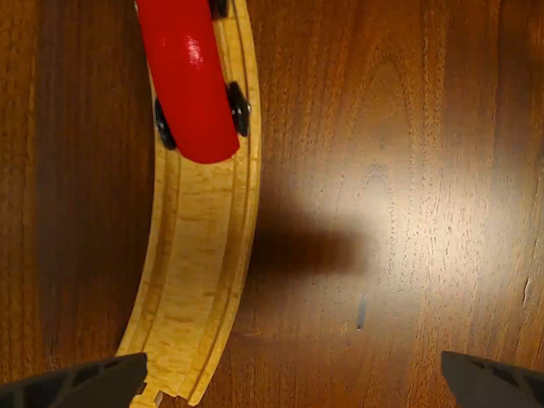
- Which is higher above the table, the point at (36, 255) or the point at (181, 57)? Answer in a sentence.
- It's the point at (181, 57).
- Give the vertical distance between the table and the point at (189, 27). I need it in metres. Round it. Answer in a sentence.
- It's 0.04m up.
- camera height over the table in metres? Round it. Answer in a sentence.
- It's 0.17m up.
